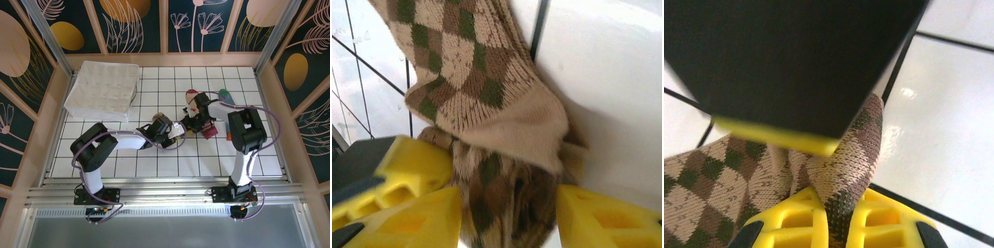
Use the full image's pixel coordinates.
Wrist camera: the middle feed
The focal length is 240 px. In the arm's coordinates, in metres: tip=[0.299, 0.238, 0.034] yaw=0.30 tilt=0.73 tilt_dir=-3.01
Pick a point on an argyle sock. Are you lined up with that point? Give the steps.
Argyle sock: at (462, 56)
Spot straight below the gripper: (507, 198)
Error right in the image ≈ -0.040 m
Error up in the image ≈ 0.051 m
Image right, in the arm's axes = (cos(yaw), sin(yaw)) = (cos(0.30), sin(0.30)) = (0.955, 0.296)
Image up, in the arm's axes = (-sin(yaw), cos(yaw)) = (-0.296, 0.955)
Move = error right × image right + error up × image up = -0.040 × (0.955, 0.296) + 0.051 × (-0.296, 0.955) = (-0.053, 0.037) m
Target = tip + move = (0.299, 0.238) + (-0.053, 0.037) = (0.246, 0.275) m
Distance to move = √((-0.053)² + 0.037²) = 0.065 m
Lined up (within 0.02 m)? 0.065 ≥ 0.02, so no
